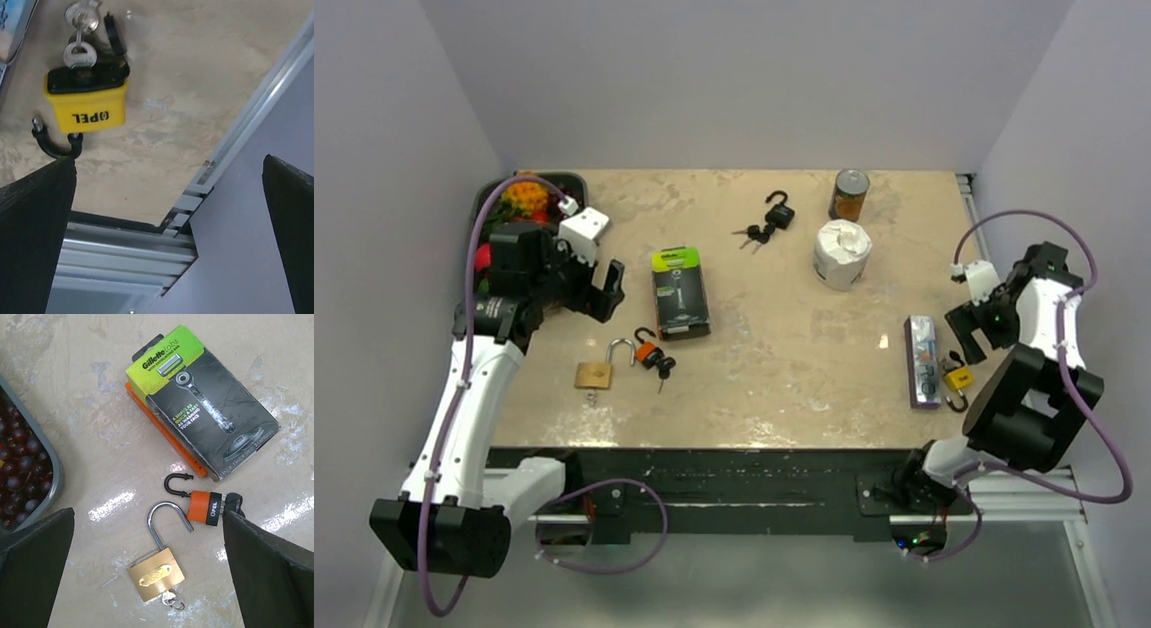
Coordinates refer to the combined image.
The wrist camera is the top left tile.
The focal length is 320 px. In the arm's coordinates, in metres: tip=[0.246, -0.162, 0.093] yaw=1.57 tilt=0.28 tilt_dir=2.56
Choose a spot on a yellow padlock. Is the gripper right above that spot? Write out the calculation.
Yellow padlock: at (86, 104)
Spot straight below the gripper: (149, 72)
Gap right in the picture: about -0.041 m
Gap up in the picture: about -0.002 m
Picture right, in the arm's axes = (cos(yaw), sin(yaw)) = (cos(1.57), sin(1.57)) = (0.001, 1.000)
Picture up, in the arm's axes = (-sin(yaw), cos(yaw)) = (-1.000, 0.001)
Move = gap right * picture right + gap up * picture up = -0.041 * (0.001, 1.000) + (-0.002) * (-1.000, 0.001) = (0.002, -0.041) m
New position = tip + move = (0.246, -0.162) + (0.002, -0.041) = (0.248, -0.203) m
Length of the move = sqrt(0.002^2 + (-0.041)^2) = 0.041 m
Lined up (within 0.02 m)? 0.041 >= 0.02, so no
